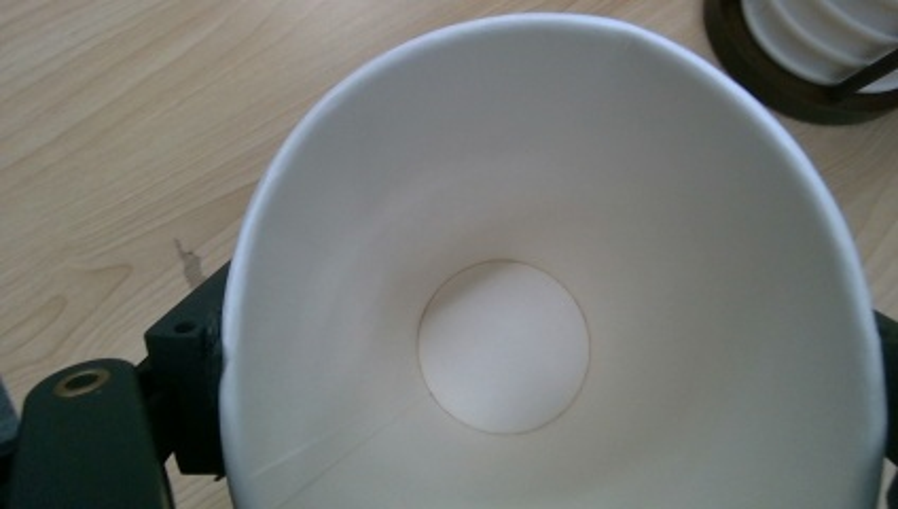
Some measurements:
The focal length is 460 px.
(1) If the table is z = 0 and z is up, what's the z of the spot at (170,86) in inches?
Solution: 0in
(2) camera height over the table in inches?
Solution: 7in
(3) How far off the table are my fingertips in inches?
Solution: 3in
